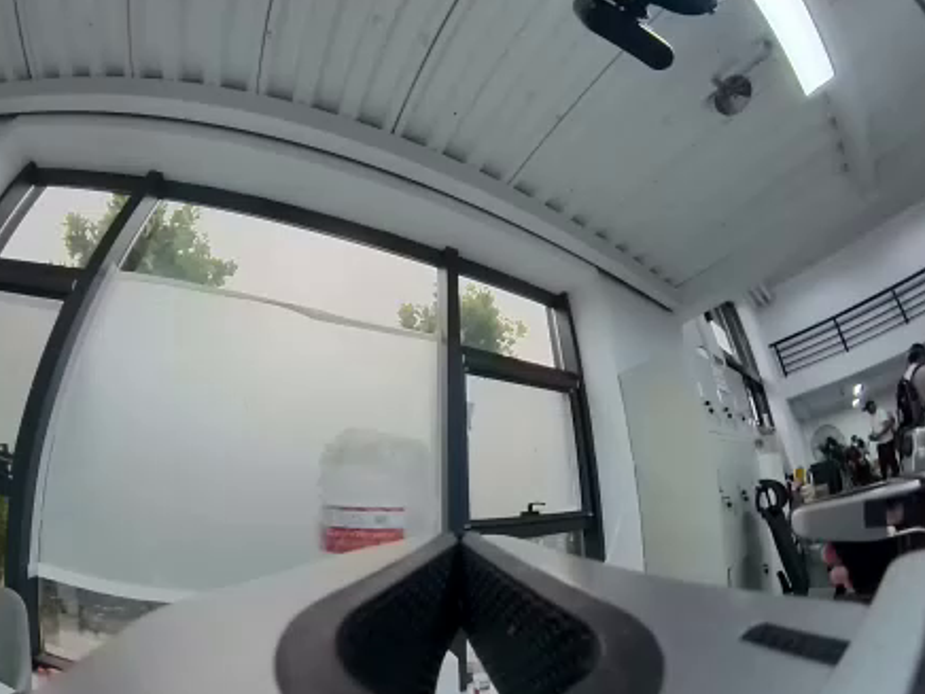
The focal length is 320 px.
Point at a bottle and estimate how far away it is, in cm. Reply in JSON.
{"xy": [368, 489], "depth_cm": 62.7}
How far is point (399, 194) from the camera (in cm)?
144.5
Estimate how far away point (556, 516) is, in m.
1.556
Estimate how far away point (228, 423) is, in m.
1.074
